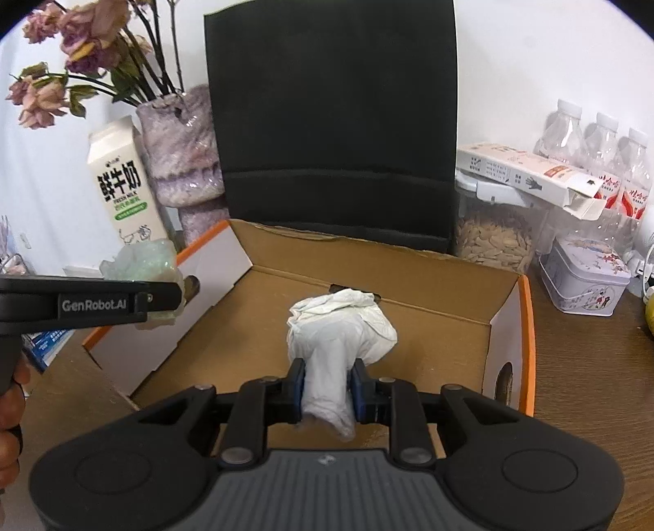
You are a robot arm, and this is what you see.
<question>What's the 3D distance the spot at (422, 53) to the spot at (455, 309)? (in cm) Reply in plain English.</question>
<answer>As the crow flies, the spot at (422, 53) to the spot at (455, 309) is 23.6 cm.</answer>
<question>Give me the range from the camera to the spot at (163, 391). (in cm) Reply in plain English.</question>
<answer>Seen from the camera, the spot at (163, 391) lies at a depth of 24.6 cm.</answer>
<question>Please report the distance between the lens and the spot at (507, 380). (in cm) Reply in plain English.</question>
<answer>In camera coordinates, the spot at (507, 380) has a depth of 18.2 cm.</answer>
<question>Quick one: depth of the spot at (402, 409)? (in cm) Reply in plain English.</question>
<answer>The camera sees the spot at (402, 409) at a depth of 7.7 cm.</answer>
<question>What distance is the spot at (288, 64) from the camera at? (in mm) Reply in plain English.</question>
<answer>In this image, the depth of the spot at (288, 64) is roughly 220 mm.</answer>
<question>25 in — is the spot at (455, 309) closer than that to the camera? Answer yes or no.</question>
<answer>yes</answer>
